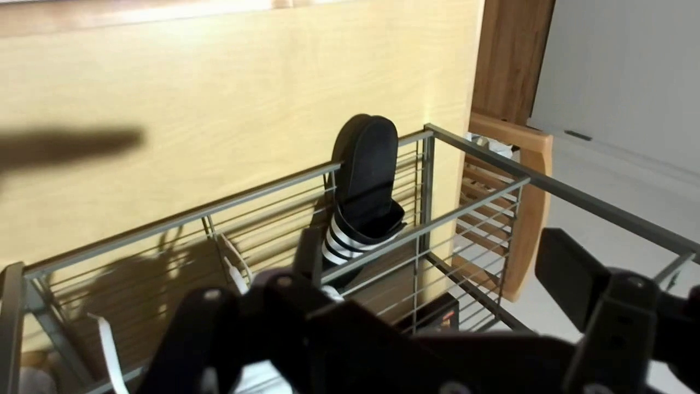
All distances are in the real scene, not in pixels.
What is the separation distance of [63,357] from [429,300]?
764 millimetres

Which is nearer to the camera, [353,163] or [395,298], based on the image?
[353,163]

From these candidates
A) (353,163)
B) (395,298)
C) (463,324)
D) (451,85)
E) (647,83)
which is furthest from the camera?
(647,83)

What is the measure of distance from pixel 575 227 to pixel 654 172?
1.834 feet

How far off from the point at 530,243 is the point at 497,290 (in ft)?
0.650

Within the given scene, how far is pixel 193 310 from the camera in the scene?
0.332 feet

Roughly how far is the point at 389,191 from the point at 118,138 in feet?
1.311

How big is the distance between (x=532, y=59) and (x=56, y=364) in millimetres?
2328

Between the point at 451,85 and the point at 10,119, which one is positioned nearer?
the point at 10,119

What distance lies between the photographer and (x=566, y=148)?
220.8cm

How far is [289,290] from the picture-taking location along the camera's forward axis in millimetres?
111

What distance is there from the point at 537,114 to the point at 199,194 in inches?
85.55

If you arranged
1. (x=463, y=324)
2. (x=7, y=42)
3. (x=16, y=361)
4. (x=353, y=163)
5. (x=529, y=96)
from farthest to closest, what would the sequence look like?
1. (x=529, y=96)
2. (x=463, y=324)
3. (x=353, y=163)
4. (x=7, y=42)
5. (x=16, y=361)

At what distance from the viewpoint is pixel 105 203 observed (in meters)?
0.482

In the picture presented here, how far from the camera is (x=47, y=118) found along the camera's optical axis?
16.34 inches

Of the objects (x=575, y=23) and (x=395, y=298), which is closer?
(x=395, y=298)

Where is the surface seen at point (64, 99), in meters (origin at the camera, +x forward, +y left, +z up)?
(0.417, 0.299, 0.102)

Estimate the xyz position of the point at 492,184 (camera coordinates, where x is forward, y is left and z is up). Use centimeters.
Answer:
(98.2, -34.1, 3.4)

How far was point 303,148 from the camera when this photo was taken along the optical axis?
606 mm

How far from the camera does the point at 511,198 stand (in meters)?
1.003

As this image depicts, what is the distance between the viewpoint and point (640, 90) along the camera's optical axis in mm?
1813

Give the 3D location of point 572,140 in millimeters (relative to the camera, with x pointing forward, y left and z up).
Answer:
(2140, -1169, 306)

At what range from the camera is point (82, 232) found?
48.1 centimetres
